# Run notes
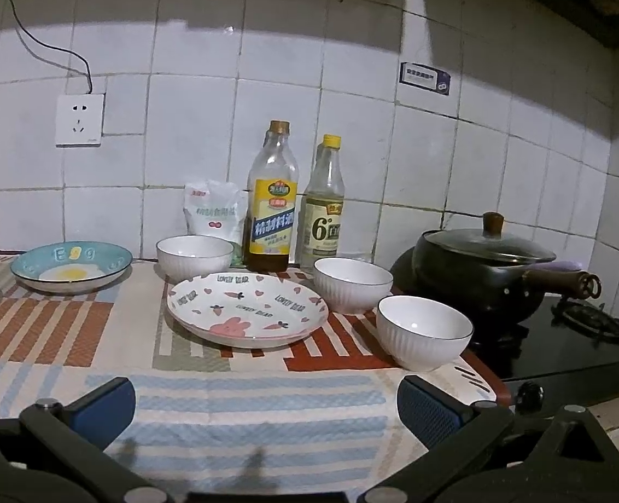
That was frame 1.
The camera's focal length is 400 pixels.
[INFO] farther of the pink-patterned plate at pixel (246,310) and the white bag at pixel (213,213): The white bag
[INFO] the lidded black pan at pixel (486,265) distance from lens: 23.3 inches
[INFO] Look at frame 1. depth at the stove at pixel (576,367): 23.6 inches
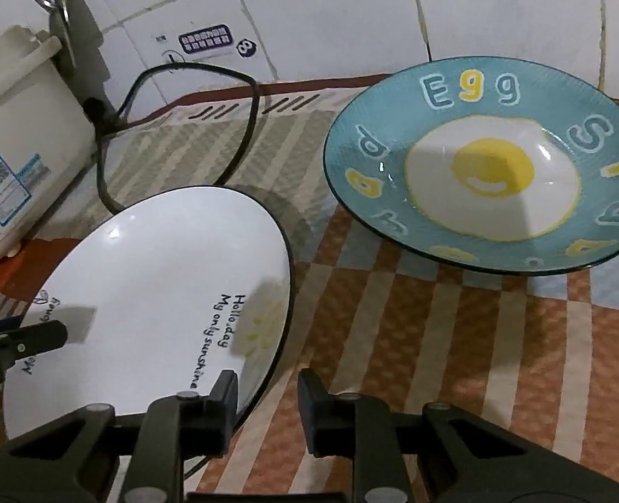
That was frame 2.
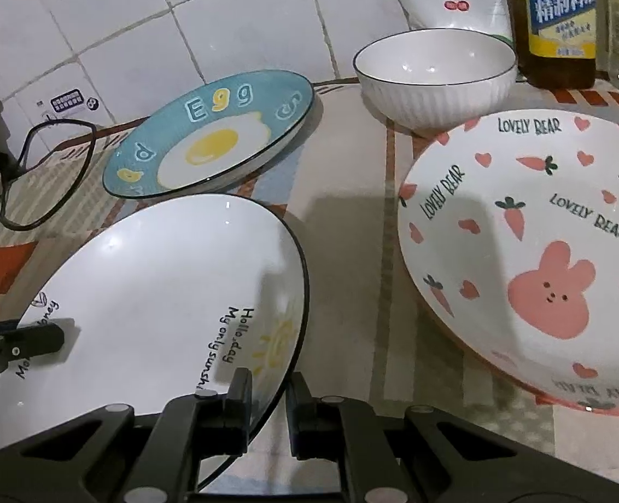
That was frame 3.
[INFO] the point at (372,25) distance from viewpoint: 14.3 inches
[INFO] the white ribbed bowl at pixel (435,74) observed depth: 11.8 inches
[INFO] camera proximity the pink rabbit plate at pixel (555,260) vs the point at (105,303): The pink rabbit plate at pixel (555,260)
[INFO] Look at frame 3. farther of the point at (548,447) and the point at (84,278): The point at (84,278)
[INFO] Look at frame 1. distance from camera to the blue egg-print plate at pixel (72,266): 23.5 inches
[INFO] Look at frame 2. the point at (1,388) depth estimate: 9.2 inches
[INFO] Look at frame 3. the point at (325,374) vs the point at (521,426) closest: The point at (521,426)
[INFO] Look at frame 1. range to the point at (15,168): 23.3 inches
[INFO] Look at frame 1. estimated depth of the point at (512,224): 35.9 inches
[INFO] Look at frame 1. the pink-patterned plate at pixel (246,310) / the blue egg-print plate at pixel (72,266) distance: 12.6 inches
